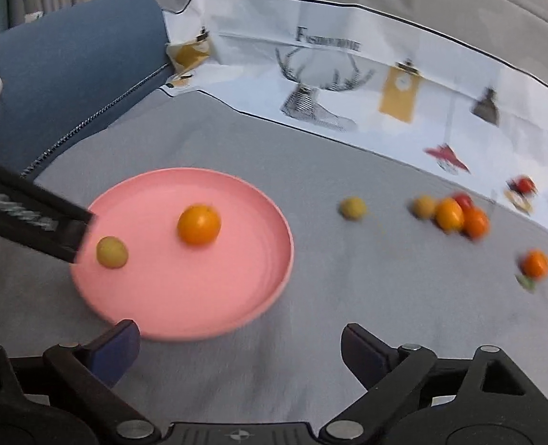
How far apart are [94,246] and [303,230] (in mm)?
209

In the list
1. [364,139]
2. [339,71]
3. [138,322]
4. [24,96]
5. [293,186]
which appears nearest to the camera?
[138,322]

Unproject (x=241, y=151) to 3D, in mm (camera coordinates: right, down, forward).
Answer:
(-42, -93, 455)

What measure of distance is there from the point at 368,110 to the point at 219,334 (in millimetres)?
465

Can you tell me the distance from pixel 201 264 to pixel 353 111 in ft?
1.292

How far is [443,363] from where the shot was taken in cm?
8.4

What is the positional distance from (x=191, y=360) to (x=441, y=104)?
0.579 m

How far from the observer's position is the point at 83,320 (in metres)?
0.253

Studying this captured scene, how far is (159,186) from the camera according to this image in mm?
361

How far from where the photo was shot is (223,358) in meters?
0.256

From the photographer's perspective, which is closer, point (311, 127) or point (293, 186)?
point (293, 186)

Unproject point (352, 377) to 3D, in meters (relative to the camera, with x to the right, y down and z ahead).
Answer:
(0.064, 0.121, 0.259)

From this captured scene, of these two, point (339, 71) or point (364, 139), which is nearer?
point (364, 139)

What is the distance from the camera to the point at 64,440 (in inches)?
1.77

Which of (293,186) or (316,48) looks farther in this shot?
(316,48)

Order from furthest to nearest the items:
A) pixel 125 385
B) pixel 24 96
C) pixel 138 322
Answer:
pixel 24 96 > pixel 138 322 > pixel 125 385

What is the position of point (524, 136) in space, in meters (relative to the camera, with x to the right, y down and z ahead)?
(0.471, -0.166, 0.533)

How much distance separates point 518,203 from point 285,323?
1.441 ft

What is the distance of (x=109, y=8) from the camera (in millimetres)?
451

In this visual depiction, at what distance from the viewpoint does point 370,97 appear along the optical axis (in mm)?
587

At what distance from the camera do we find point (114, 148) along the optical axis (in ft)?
1.294

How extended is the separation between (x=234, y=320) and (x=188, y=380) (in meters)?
0.059

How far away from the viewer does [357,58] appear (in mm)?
569
